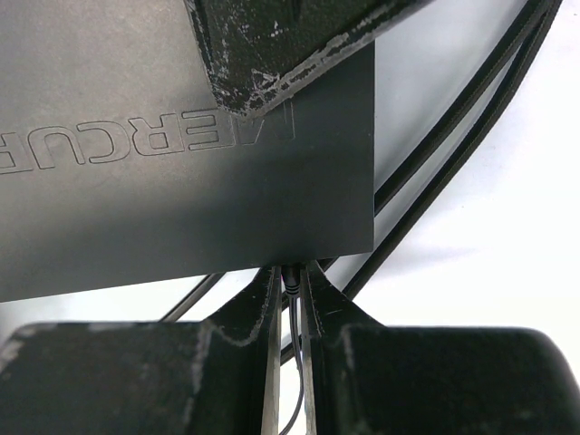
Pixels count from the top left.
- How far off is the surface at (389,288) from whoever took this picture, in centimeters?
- Around 17.5 cm
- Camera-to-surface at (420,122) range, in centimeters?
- Around 14.1 cm
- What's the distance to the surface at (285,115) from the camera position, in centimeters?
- Around 10.6 cm
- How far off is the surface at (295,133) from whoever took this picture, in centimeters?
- Around 11.0 cm
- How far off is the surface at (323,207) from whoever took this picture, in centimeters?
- Around 12.2 cm
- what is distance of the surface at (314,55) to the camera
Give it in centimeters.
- Around 6.7 cm
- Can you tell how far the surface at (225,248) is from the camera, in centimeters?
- Around 12.5 cm
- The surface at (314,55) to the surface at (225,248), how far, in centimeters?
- Around 7.6 cm
